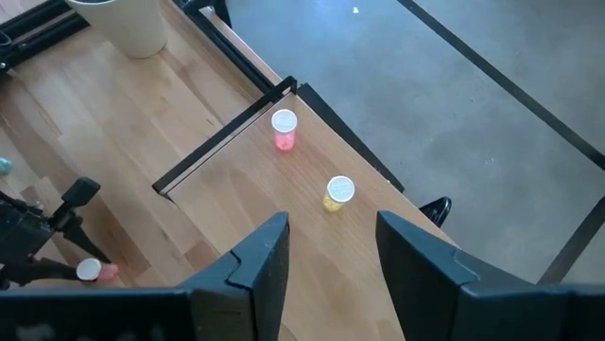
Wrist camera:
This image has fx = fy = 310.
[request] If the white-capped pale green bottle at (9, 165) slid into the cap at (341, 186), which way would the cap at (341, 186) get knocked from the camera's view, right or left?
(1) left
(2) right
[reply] 2
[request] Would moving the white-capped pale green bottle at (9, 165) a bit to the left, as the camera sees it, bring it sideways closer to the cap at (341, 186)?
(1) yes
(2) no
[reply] 2
